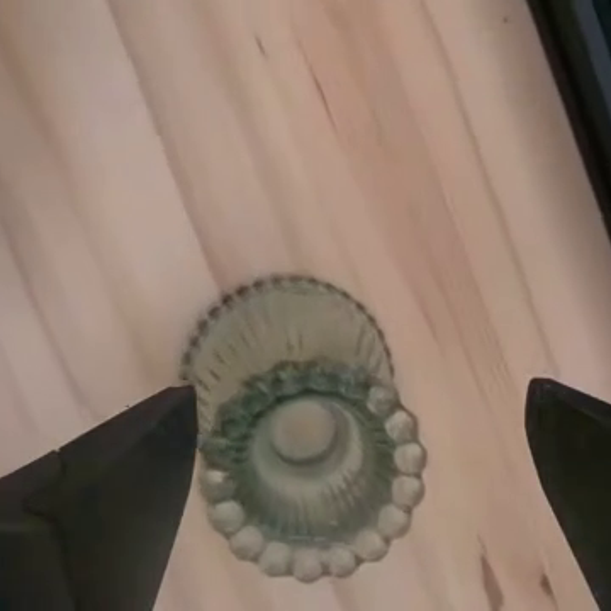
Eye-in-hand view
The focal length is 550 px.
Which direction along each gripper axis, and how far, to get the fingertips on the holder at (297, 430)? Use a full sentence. The end effector reaches the holder at (297, 430) with its fingertips after moving 1.4 centimeters left, 0.2 centimeters down and 0.7 centimeters back.
